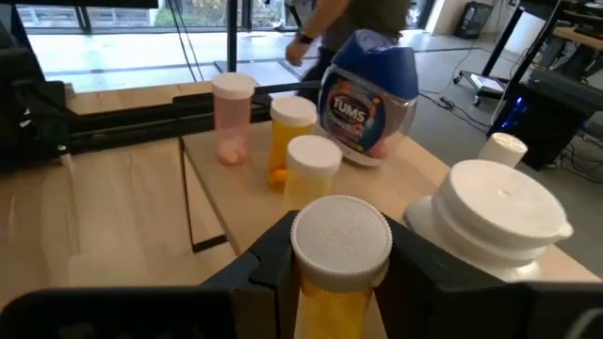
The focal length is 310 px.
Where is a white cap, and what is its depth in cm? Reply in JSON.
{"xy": [341, 239], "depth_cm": 7.8}
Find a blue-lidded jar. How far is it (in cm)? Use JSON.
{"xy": [366, 94], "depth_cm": 20.4}
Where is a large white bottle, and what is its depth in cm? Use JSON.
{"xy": [498, 207], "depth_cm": 10.1}
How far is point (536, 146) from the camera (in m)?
2.181
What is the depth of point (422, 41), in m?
4.442
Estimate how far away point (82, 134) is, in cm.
42.4
